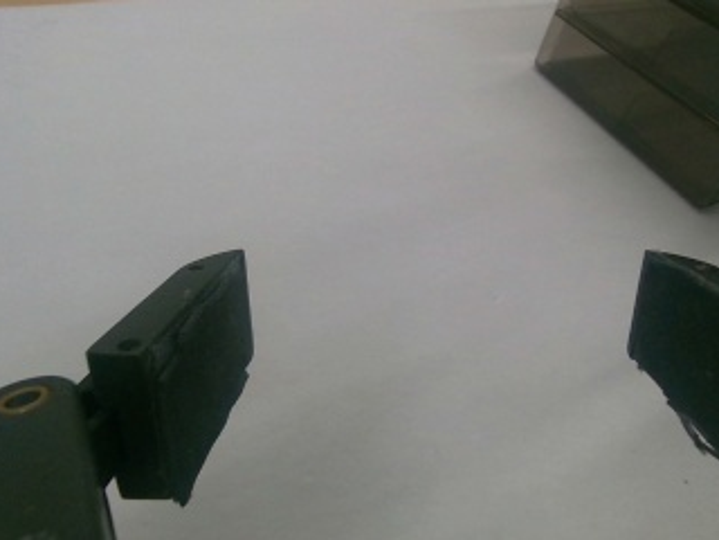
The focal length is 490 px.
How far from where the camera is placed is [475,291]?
0.185 m

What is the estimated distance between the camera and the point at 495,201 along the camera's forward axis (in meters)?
0.219

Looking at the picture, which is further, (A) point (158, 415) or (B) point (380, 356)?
(B) point (380, 356)

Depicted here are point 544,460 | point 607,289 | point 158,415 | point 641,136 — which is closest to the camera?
point 158,415

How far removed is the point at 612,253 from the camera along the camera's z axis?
0.683 feet

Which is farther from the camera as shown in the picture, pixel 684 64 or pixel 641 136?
pixel 641 136

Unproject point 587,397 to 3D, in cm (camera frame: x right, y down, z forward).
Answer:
(7.8, 4.4, 16.2)

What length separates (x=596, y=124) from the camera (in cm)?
27.0

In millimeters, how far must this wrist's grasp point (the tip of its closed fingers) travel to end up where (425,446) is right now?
62

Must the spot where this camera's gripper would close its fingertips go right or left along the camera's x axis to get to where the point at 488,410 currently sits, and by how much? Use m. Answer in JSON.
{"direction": "right", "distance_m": 0.025}

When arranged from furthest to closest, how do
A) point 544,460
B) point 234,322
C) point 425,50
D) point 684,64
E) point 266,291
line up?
1. point 425,50
2. point 684,64
3. point 266,291
4. point 544,460
5. point 234,322

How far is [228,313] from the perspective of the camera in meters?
0.087

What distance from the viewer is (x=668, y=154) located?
238 millimetres

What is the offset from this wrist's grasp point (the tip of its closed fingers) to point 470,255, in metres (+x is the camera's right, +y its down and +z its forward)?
(0.028, -0.008, 0.086)

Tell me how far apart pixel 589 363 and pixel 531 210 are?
78mm

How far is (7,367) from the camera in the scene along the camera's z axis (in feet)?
0.481

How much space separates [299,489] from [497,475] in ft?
0.190

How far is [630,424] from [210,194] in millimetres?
176

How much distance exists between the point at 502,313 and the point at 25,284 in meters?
0.163

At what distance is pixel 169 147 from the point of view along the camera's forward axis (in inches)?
8.42

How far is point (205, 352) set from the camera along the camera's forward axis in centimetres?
7.9

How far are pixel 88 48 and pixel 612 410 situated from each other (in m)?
0.286

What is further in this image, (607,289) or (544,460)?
(607,289)

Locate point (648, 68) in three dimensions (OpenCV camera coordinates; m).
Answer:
(0.146, -0.102, 0.236)

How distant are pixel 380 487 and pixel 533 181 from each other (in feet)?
0.530

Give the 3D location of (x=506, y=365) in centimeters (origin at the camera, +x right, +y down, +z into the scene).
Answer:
(5.1, 3.3, 16.6)

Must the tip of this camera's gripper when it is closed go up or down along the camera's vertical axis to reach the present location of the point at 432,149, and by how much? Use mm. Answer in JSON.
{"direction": "up", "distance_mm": 61}
